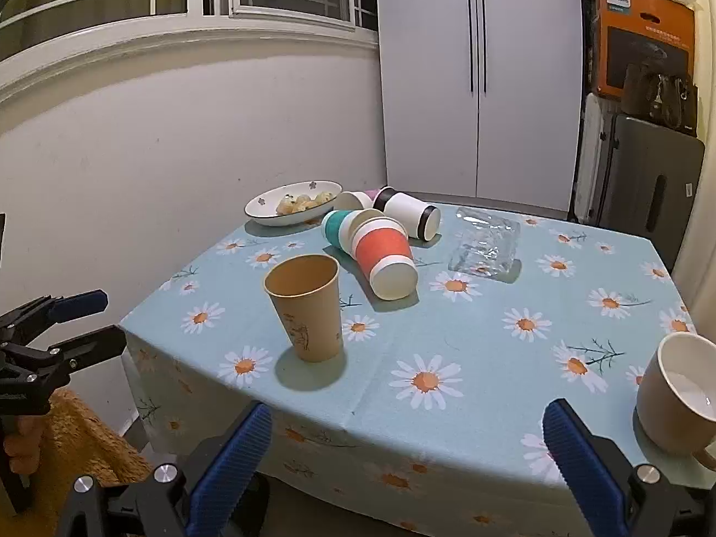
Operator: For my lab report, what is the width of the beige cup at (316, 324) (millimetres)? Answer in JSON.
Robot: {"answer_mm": 56}
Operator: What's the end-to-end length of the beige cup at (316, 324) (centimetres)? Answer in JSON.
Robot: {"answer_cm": 10.2}
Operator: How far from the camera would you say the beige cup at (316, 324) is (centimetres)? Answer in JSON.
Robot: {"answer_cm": 29.2}
